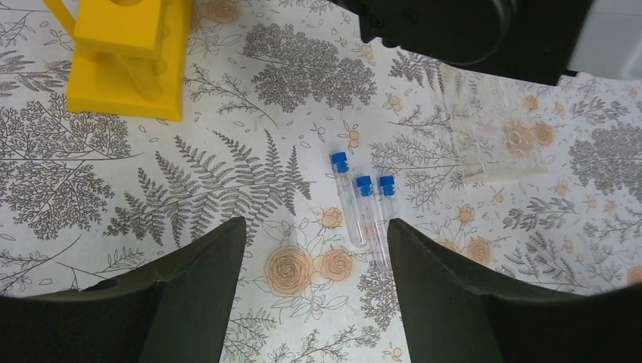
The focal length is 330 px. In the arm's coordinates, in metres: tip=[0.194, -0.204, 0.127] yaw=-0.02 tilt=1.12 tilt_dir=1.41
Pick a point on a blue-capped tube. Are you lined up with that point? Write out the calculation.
Blue-capped tube: at (344, 179)
Where the gripper would land if lowered vertically: (277, 241)
Gap right in the picture: about 0.058 m
Gap up in the picture: about 0.056 m
Picture right, in the arm's axes = (cos(yaw), sin(yaw)) = (cos(-0.02), sin(-0.02)) = (1.000, -0.020)
Picture up, in the arm's axes = (-sin(yaw), cos(yaw)) = (0.020, 1.000)
Move = gap right * picture right + gap up * picture up = 0.058 * (1.000, -0.020) + 0.056 * (0.020, 1.000) = (0.059, 0.055) m
New position = tip + move = (0.194, -0.204) + (0.059, 0.055) = (0.253, -0.149) m
Length of the move = sqrt(0.059^2 + 0.055^2) = 0.081 m
Lined up (within 0.02 m)? 0.081 >= 0.02, so no
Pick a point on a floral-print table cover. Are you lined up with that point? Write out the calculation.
Floral-print table cover: at (121, 184)
Where the gripper would land if lowered vertically: (277, 241)
Gap right in the picture: about -0.119 m
Gap up in the picture: about 0.039 m
Picture right, in the arm's axes = (cos(yaw), sin(yaw)) = (cos(-0.02), sin(-0.02)) = (1.000, -0.020)
Picture up, in the arm's axes = (-sin(yaw), cos(yaw)) = (0.020, 1.000)
Move = gap right * picture right + gap up * picture up = -0.119 * (1.000, -0.020) + 0.039 * (0.020, 1.000) = (-0.118, 0.041) m
New position = tip + move = (0.194, -0.204) + (-0.118, 0.041) = (0.076, -0.163) m
Length of the move = sqrt((-0.118)^2 + 0.041^2) = 0.125 m
Lined up (within 0.02 m)? 0.125 >= 0.02, so no
